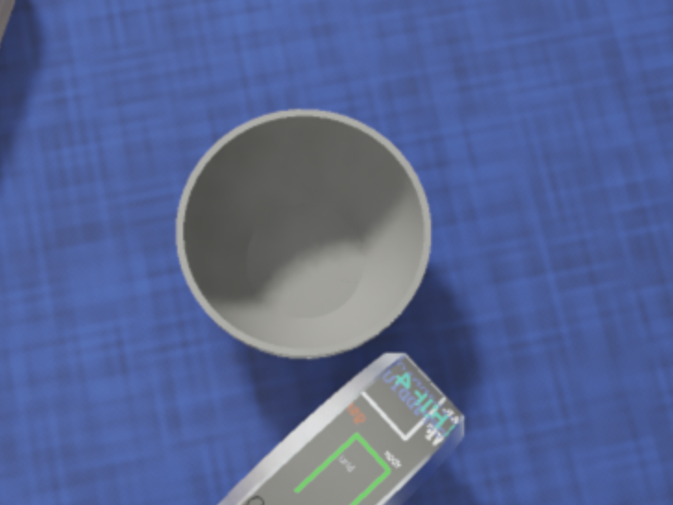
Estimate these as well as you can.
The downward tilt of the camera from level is 75 degrees.
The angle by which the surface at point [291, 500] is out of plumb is 69 degrees.
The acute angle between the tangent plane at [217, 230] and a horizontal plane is 58 degrees.
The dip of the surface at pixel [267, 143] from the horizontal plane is 78 degrees.
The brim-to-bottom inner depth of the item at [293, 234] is 0.041 m.
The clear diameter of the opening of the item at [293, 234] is 0.081 m.
